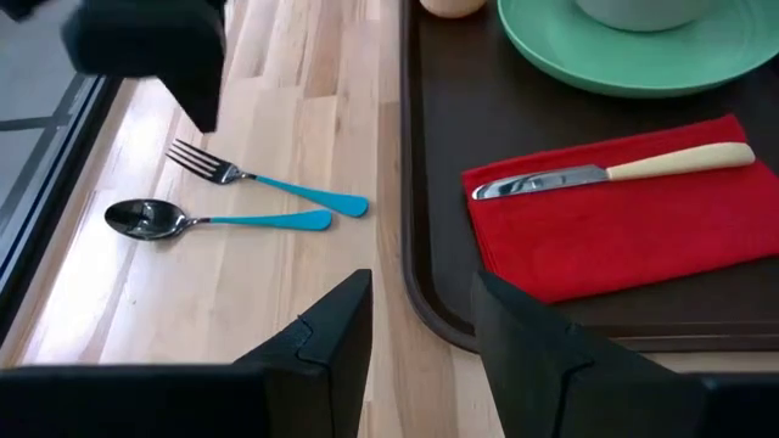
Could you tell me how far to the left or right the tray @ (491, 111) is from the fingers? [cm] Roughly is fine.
8 cm to the right
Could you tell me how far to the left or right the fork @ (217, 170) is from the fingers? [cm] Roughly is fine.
18 cm to the left
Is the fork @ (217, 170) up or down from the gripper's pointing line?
down
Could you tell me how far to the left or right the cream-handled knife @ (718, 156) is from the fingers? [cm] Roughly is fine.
24 cm to the right
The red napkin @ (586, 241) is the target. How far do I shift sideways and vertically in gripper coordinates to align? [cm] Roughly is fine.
13 cm to the right, then 5 cm down
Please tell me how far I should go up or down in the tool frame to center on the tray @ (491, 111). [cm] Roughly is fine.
3 cm up
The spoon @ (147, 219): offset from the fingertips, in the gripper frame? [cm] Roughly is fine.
23 cm to the left, then 6 cm down, then 23 cm forward
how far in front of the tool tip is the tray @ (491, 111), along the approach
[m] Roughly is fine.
0.29 m
